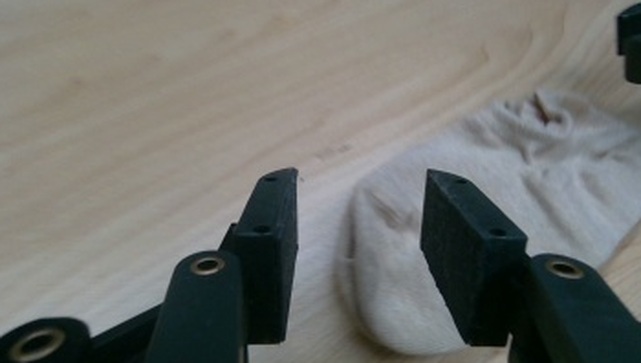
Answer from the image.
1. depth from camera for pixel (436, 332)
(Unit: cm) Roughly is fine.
Roughly 15 centimetres.
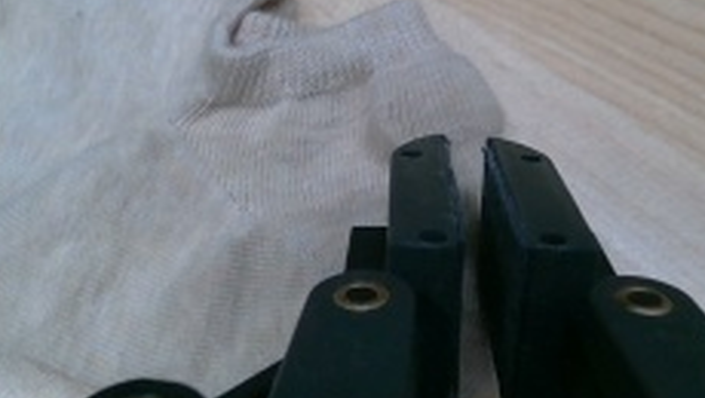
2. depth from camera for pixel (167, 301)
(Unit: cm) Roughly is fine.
Roughly 10 centimetres.
